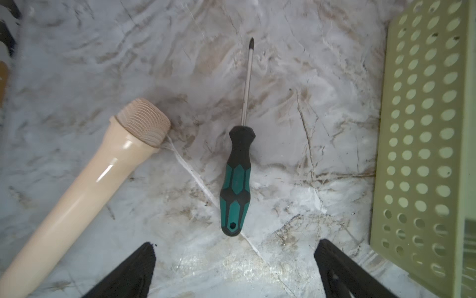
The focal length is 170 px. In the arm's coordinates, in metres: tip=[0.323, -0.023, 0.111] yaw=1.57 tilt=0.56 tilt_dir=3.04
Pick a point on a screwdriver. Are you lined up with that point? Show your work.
Screwdriver: at (236, 180)
Where the gripper would land: (231, 212)
Gap right in the picture ~ 0.005 m
Gap up in the picture ~ 0.029 m
Picture right, in the arm's axes = (cos(yaw), sin(yaw)) = (cos(1.57), sin(1.57)) = (0.001, 1.000)
Picture up, in the arm's axes = (-sin(yaw), cos(yaw)) = (-1.000, 0.001)
Move = gap right * picture right + gap up * picture up = 0.005 * (0.001, 1.000) + 0.029 * (-1.000, 0.001) = (-0.029, 0.005) m
New position = tip + move = (0.323, -0.023) + (-0.029, 0.005) = (0.294, -0.018) m
Length of the move = sqrt((-0.029)**2 + 0.005**2) = 0.029 m
Lined up (within 0.02 m)? 0.029 >= 0.02, so no
